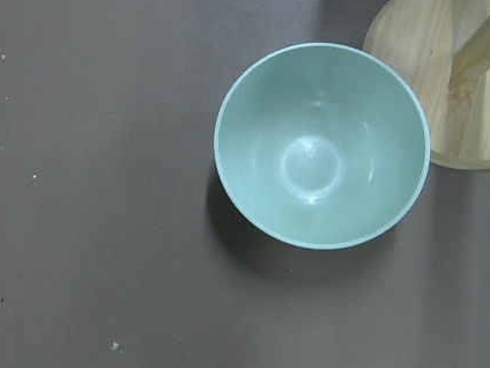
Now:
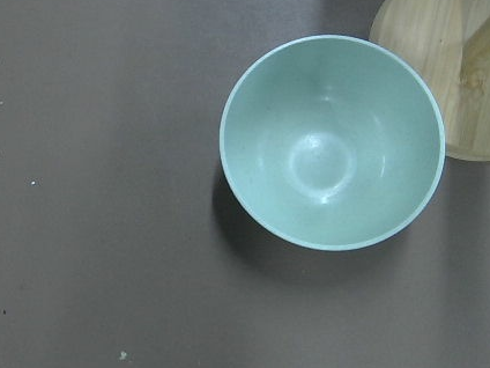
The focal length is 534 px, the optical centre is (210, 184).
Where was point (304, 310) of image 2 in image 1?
[291, 307]
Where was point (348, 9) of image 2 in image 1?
[343, 19]
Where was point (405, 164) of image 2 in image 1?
[391, 169]
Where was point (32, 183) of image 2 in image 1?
[34, 176]
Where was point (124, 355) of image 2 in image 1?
[115, 346]
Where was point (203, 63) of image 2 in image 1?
[202, 66]
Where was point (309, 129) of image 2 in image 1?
[301, 132]
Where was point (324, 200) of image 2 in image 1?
[313, 201]
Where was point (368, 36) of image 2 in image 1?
[361, 45]
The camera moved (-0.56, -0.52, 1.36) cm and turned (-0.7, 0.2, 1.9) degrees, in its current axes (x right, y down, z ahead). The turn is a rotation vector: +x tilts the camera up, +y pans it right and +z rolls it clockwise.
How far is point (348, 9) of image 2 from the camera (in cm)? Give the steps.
Match in image 1: (343, 19)
Lens distortion: small
Without the rotation = (343, 19) rotated by (0.7, -0.2, -1.9) degrees = (336, 8)
Parallax in x = 336 − 348 = -12 px
Pixels from centre = 336 − 210 = 126 px
Depth = (focal length × move right − pixels from centre × move ahead) / parallax = (534 × (-0.56) − 126 × 1.36) / (-12) = (-299.04 − 171.36) / (-12) = -470.4 / (-12) = 39.2 cm
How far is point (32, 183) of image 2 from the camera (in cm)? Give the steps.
Match in image 1: (34, 176)
Lens distortion: small
Without the rotation = (34, 176) rotated by (0.7, -0.2, -1.9) degrees = (32, 175)
Parallax in y = 175 − 183 = -8 px, too small to triangulate
Depth by eye ≈ 38.7 cm
